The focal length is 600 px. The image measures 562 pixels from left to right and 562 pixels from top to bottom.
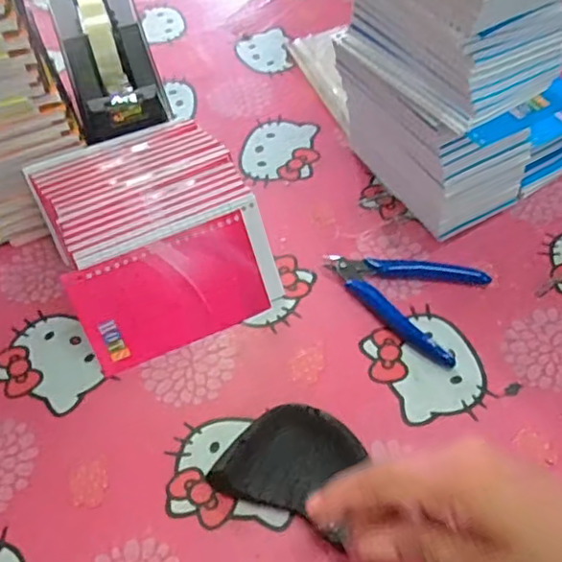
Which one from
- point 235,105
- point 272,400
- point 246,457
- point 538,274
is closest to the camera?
point 246,457

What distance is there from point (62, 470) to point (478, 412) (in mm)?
274

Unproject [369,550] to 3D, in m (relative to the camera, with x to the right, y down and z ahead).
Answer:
(0.041, 0.124, 0.277)

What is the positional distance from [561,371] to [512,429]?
0.059m

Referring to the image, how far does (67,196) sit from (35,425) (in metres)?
0.162

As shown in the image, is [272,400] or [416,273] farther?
[416,273]

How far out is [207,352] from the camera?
17.10 inches

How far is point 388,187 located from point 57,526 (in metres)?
0.360

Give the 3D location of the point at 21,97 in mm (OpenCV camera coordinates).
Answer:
(-180, -127, 416)

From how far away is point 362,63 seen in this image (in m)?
0.452

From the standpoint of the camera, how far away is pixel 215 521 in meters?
0.365

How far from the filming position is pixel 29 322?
45.5 cm

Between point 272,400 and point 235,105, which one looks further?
point 235,105

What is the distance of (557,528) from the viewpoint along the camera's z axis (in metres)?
0.248

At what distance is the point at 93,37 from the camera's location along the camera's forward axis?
49.1cm

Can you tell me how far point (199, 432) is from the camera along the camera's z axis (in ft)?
1.309

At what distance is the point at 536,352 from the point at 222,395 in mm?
223

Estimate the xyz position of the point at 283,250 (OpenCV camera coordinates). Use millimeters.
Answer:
(2, -24, 486)

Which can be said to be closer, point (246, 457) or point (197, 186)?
point (246, 457)

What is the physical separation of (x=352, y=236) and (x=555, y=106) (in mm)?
196

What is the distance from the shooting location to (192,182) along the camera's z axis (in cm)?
44.1

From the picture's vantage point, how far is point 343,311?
449 millimetres

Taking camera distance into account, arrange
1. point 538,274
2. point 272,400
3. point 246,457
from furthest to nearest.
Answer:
point 538,274
point 272,400
point 246,457
